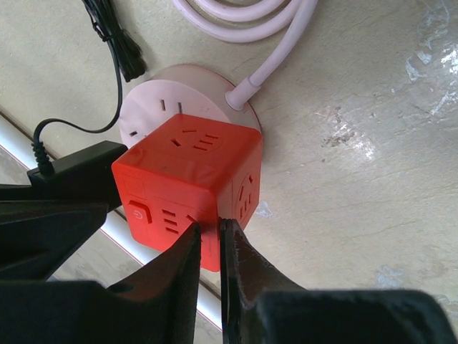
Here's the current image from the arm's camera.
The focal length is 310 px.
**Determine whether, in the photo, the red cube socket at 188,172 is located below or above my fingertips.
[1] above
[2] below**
1

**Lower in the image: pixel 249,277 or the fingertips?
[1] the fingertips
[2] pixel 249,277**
2

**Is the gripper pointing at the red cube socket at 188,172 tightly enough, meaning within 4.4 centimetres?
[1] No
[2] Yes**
2

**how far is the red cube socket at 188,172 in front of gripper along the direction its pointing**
1.3 centimetres.

